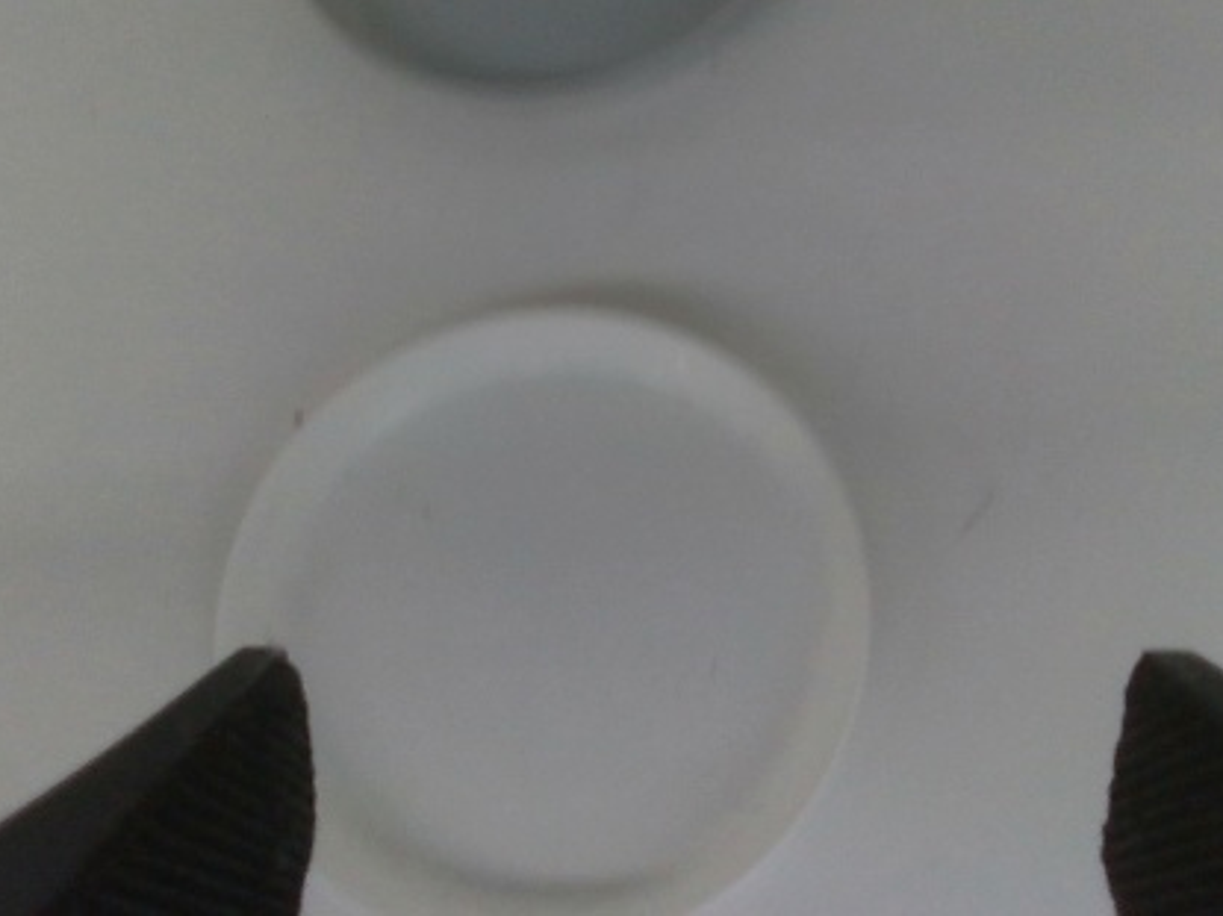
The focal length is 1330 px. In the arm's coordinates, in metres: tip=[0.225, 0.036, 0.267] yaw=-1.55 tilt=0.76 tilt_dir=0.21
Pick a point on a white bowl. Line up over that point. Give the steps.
White bowl: pixel (549, 590)
Where the gripper would land: (842, 875)
Offset right in the picture ≈ -0.081 m
Offset up in the picture ≈ 0.080 m
Picture right, in the arm's axes = (cos(yaw), sin(yaw)) = (cos(-1.55), sin(-1.55)) = (0.021, -1.000)
Picture up, in the arm's axes = (-sin(yaw), cos(yaw)) = (1.000, 0.021)
Move = offset right × picture right + offset up × picture up = -0.081 × (0.021, -1.000) + 0.080 × (1.000, 0.021) = (0.078, 0.083) m
New position = tip + move = (0.225, 0.036) + (0.078, 0.083) = (0.303, 0.119) m
Distance to move = √(0.078² + 0.083²) = 0.114 m
Lined up to begin with (within 0.02 m)? 0.114 ≥ 0.02, so no
